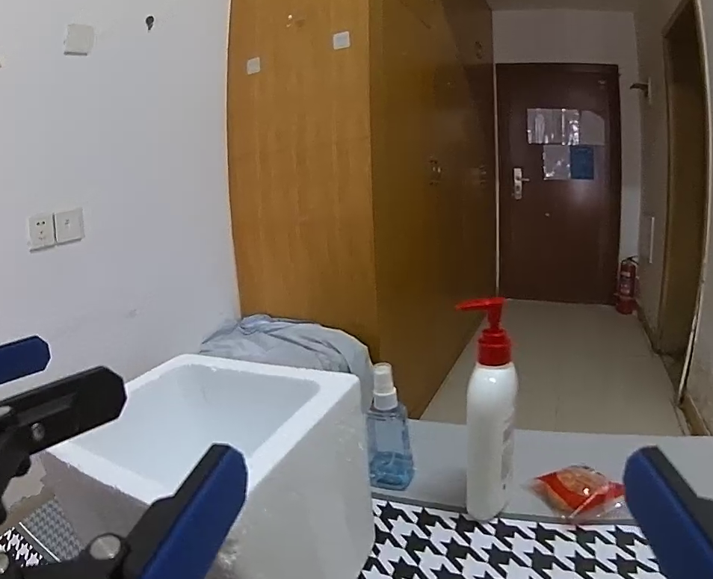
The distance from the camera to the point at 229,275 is 5.7ft.
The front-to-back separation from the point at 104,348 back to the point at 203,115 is 1.0ft.
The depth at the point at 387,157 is 5.0ft.
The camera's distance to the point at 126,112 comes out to 4.0ft.
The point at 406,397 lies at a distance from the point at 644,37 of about 10.2ft.
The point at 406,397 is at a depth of 6.0ft.
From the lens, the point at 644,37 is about 8.4ft away.
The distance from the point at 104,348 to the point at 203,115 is 2.8ft.
